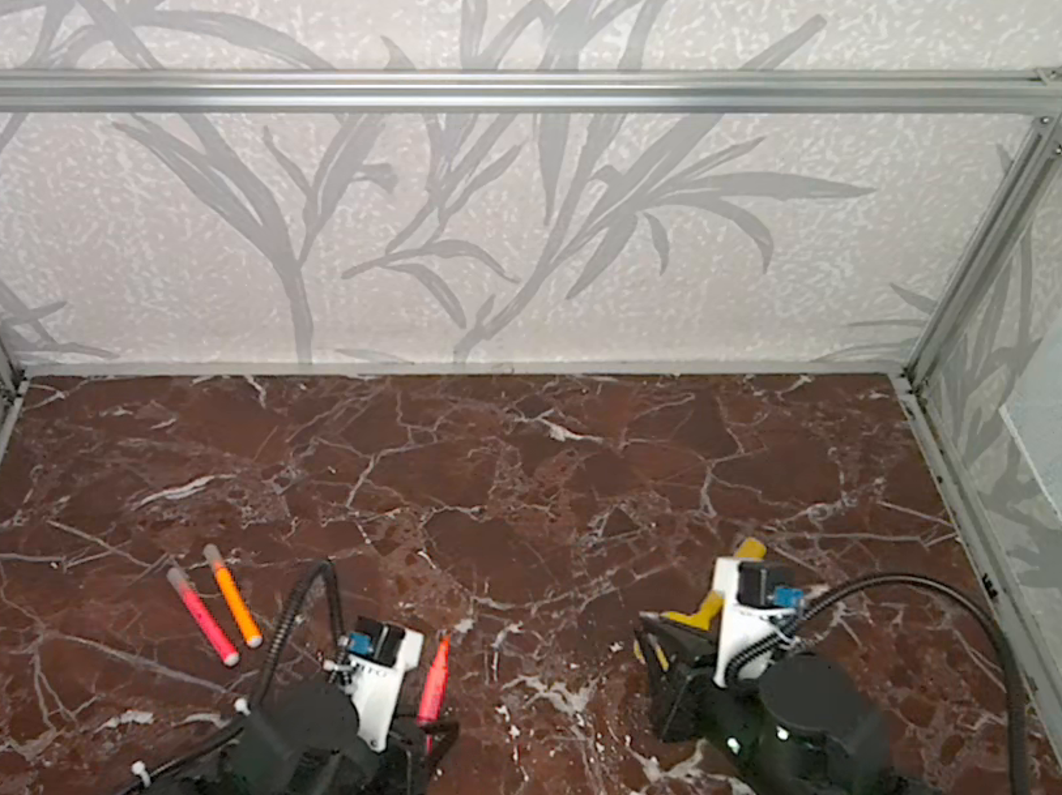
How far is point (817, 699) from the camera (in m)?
0.584
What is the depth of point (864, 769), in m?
0.585
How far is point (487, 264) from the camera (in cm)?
116.2
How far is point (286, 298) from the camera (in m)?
1.199
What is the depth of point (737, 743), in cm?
66.5
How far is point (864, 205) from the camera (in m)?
1.106
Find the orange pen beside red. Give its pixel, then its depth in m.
(214, 556), 1.053 m
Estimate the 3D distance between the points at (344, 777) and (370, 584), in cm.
37.2
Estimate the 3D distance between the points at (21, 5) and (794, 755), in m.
0.926
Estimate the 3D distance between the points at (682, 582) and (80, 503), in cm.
68.6
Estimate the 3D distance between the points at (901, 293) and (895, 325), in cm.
5.1
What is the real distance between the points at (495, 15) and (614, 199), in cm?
26.2
